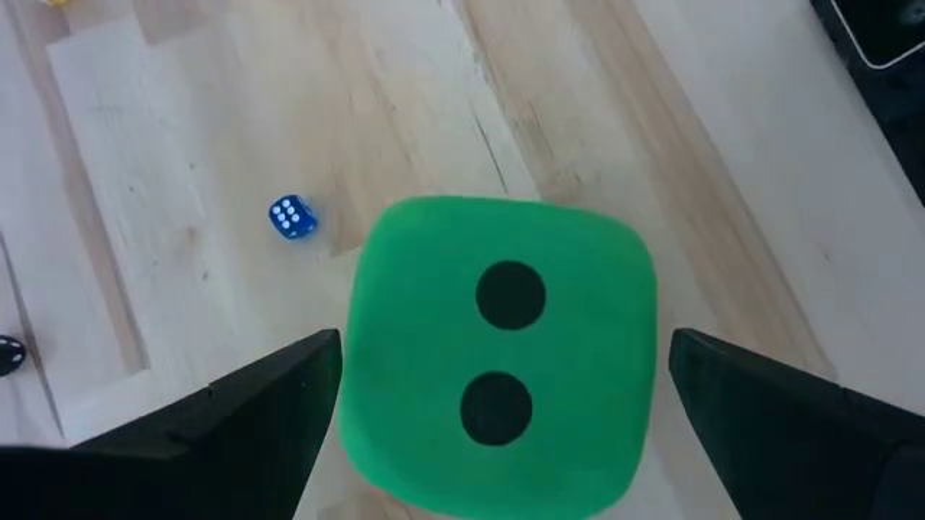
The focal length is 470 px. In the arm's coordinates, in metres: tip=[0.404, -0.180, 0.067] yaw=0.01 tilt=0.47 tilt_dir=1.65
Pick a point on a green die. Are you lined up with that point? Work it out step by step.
Green die: at (499, 363)
Going straight down, the gripper lands at: (509, 346)
Gap right in the picture ≈ -0.002 m
Gap up in the picture ≈ -0.004 m
Picture right, in the arm's axes = (cos(yaw), sin(yaw)) = (cos(0.01), sin(0.01)) = (1.000, 0.010)
Picture up, in the arm's axes = (-sin(yaw), cos(yaw)) = (-0.010, 1.000)
Move = gap right * picture right + gap up * picture up = -0.002 * (1.000, 0.010) + (-0.004) * (-0.010, 1.000) = (-0.002, -0.004) m
Target = tip + move = (0.404, -0.180) + (-0.002, -0.004) = (0.402, -0.184) m
Length of the move = sqrt((-0.002)^2 + (-0.004)^2) = 0.004 m
Lined up (within 0.02 m)? 0.004 < 0.02, so yes
